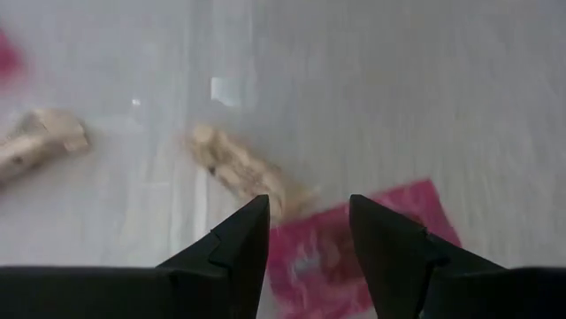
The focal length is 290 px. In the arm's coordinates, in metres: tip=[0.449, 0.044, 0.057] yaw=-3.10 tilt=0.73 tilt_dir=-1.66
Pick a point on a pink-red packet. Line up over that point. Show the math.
Pink-red packet: pixel (319, 287)
Spot straight below the gripper: (293, 231)
Offset right in the picture ≈ 0.013 m
Offset up in the picture ≈ -0.029 m
Picture right, in the arm's axes = (cos(yaw), sin(yaw)) = (cos(-3.10), sin(-3.10)) = (-0.999, -0.042)
Picture up, in the arm's axes = (-sin(yaw), cos(yaw)) = (0.042, -0.999)
Move = offset right × picture right + offset up × picture up = 0.013 × (-0.999, -0.042) + (-0.029) × (0.042, -0.999) = (-0.014, 0.028) m
Goal = tip + move = (0.449, 0.044) + (-0.014, 0.028) = (0.435, 0.072) m
Distance to move = √((-0.014)² + 0.028²) = 0.031 m
Already lined up (within 0.02 m)? 0.031 ≥ 0.02, so no
